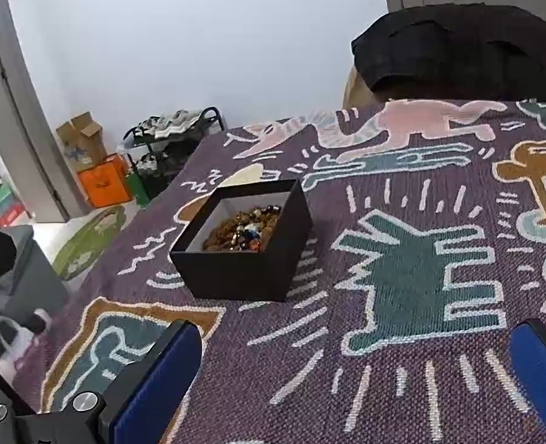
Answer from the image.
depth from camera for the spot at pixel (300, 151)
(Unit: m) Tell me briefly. The z-distance from the camera to the spot at pixel (300, 151) is 0.580 meters.
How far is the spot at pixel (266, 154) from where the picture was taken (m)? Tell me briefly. The spot at pixel (266, 154) is at a depth of 0.606 meters.
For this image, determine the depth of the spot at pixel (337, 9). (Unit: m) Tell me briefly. From the viewpoint of this photo, the spot at pixel (337, 9) is 1.535 meters away.
